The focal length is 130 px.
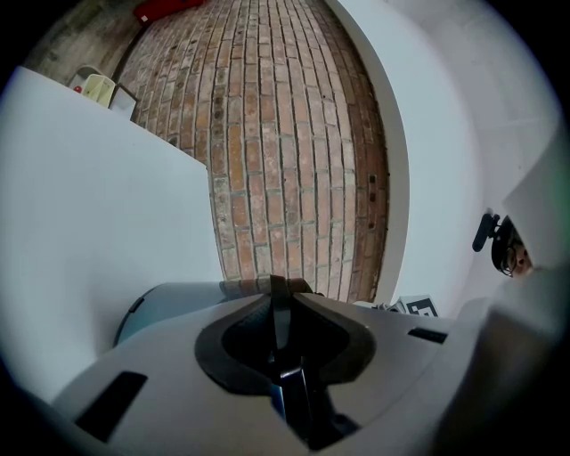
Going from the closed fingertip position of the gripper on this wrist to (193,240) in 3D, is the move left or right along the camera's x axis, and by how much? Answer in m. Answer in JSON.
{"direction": "left", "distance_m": 0.228}

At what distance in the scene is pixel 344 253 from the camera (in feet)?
1.688

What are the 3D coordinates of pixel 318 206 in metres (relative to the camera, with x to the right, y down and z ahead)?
(0.129, -0.073, 0.465)

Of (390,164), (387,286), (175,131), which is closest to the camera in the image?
(175,131)

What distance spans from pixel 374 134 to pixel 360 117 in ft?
0.309

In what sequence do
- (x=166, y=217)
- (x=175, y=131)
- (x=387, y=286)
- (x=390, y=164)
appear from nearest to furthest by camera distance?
(x=166, y=217), (x=175, y=131), (x=390, y=164), (x=387, y=286)

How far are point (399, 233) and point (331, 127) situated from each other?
477 mm

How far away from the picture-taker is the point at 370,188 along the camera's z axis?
0.480m

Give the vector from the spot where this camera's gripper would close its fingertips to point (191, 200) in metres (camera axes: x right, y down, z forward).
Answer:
(-0.236, -0.118, 0.188)

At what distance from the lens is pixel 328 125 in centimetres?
41.7

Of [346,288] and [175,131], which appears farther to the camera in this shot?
[346,288]

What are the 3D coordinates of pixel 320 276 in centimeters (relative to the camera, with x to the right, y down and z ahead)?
(15.5, 20.4, 51.9)

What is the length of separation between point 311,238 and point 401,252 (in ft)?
1.178

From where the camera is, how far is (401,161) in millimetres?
368

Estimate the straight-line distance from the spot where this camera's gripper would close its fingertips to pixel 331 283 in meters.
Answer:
0.509

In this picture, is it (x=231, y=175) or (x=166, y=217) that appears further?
(x=231, y=175)

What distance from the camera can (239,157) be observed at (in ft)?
1.317

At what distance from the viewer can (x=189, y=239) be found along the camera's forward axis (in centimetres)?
28.1

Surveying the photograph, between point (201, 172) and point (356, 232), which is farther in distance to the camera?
point (356, 232)

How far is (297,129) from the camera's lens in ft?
1.340

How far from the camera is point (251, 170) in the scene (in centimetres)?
41.4

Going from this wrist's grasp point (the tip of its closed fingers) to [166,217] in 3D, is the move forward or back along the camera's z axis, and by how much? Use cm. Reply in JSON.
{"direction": "forward", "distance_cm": 9.5}

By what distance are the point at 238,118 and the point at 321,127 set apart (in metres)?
0.294

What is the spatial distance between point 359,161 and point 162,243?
2.111 ft

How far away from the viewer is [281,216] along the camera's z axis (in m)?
0.454

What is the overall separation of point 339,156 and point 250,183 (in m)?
0.338

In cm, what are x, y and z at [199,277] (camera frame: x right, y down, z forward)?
(-21.4, 13.3, 30.9)
